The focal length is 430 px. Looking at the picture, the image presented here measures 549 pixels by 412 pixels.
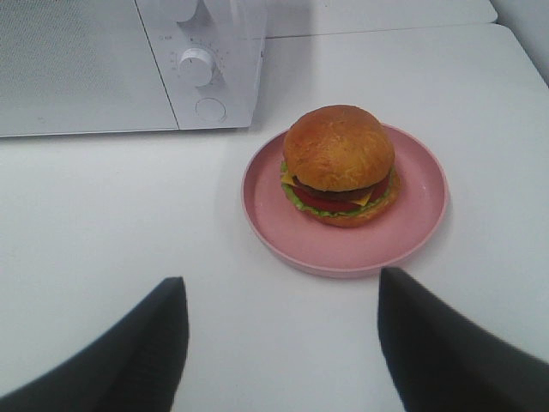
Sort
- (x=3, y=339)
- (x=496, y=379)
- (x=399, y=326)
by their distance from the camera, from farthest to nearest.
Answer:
(x=3, y=339) > (x=399, y=326) > (x=496, y=379)

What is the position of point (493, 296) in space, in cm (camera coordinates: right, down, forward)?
(18.7, 9.0, 37.0)

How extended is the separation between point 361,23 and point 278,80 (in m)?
0.185

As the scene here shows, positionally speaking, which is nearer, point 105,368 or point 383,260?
point 105,368

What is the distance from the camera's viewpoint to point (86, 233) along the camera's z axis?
1.459ft

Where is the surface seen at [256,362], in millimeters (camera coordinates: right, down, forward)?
(-14, 138, 349)

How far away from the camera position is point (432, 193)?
0.433 meters

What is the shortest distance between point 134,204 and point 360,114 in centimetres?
25.5

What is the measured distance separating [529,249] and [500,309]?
71 millimetres

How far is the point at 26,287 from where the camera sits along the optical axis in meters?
0.410

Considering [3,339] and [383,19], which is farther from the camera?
[383,19]

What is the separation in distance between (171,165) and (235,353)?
233 millimetres

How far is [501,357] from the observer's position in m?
0.081

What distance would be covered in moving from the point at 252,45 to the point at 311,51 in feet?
0.545

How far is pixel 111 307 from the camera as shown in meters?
0.389

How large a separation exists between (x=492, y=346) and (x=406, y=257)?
30.3 centimetres

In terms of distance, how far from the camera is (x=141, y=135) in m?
0.533

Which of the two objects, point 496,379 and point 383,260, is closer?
point 496,379

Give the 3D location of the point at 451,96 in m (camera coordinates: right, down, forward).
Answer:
(0.220, -0.118, 0.537)

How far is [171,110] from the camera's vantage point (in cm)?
49.7

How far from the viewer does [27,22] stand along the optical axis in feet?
1.391

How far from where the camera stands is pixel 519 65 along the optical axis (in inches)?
22.47

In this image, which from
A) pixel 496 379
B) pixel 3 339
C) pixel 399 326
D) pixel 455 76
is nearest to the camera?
pixel 496 379
